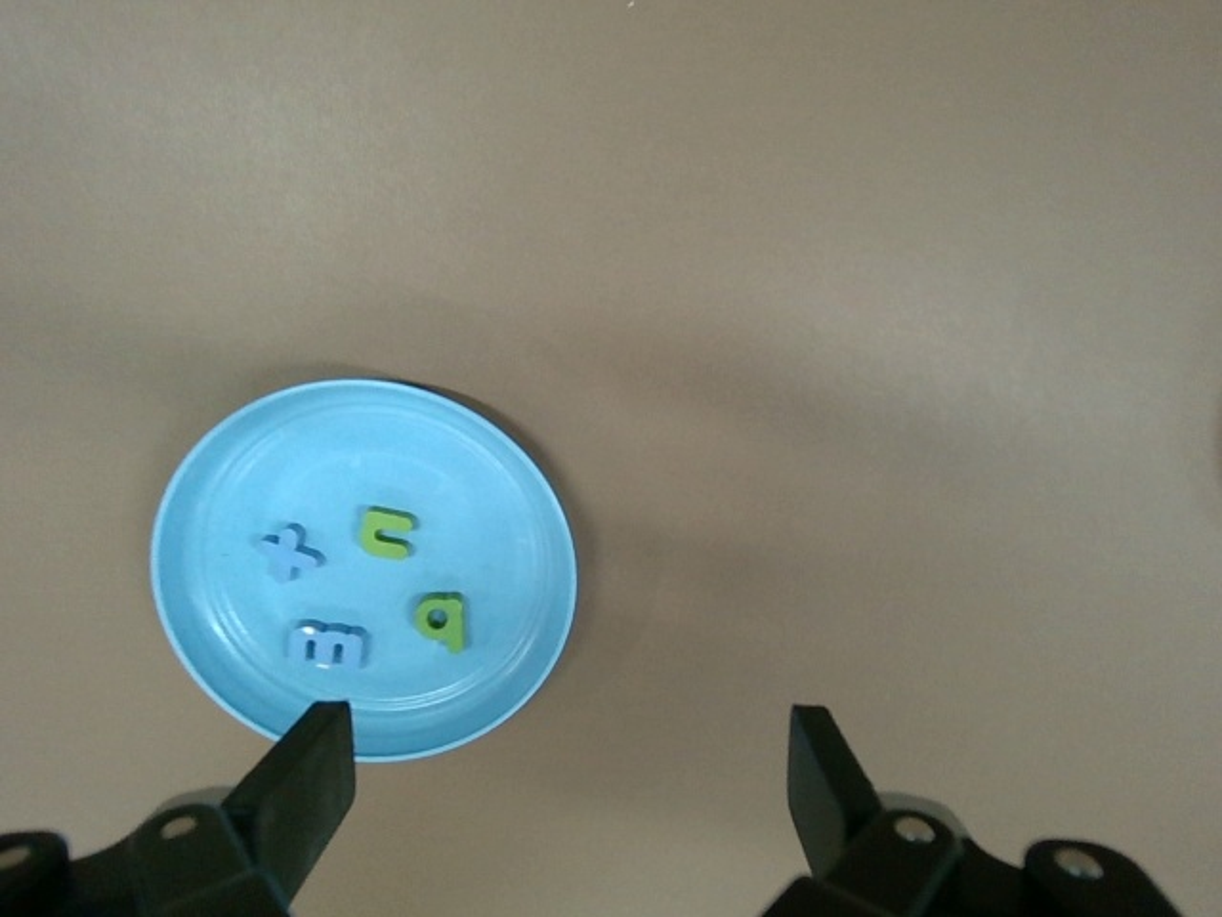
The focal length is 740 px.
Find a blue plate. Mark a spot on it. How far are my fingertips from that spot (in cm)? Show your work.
Where the fingertips would meet: at (570, 746), depth ≈ 16.4 cm
Blue plate: at (363, 545), depth ≈ 36.2 cm
Forward = object depth − fingertip depth = 36.2 − 16.4 = 19.8 cm
Right of the fingertips ≈ -11.4 cm
Down from the fingertips ≈ -2.4 cm
Straight-line distance = √(forward² + right² + down²) = √(19.8² + (-11.4)² + (-2.4)²) = 23.0 cm
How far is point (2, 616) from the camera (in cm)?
36.7
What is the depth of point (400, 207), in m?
0.335
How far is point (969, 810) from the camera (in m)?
0.468
